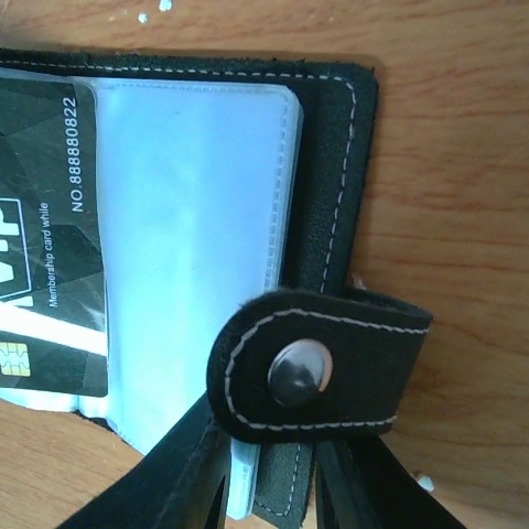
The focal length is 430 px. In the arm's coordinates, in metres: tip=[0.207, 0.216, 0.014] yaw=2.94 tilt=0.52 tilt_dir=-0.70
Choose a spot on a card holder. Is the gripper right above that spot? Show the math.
Card holder: at (335, 93)
Going straight down, the gripper lands at: (289, 397)
Gap right in the image ≈ 0.011 m
Gap up in the image ≈ 0.066 m
Image right, in the arm's axes = (cos(yaw), sin(yaw)) = (cos(2.94), sin(2.94)) = (-0.980, 0.200)
Image up, in the arm's axes = (-sin(yaw), cos(yaw)) = (-0.200, -0.980)
Move = gap right × image right + gap up × image up = 0.011 × (-0.980, 0.200) + 0.066 × (-0.200, -0.980) = (-0.024, -0.062) m
Target = tip + move = (0.207, 0.216) + (-0.024, -0.062) = (0.183, 0.154) m
Length of the move = √((-0.024)² + (-0.062)²) = 0.066 m
Lined up (within 0.02 m)? 0.066 ≥ 0.02, so no
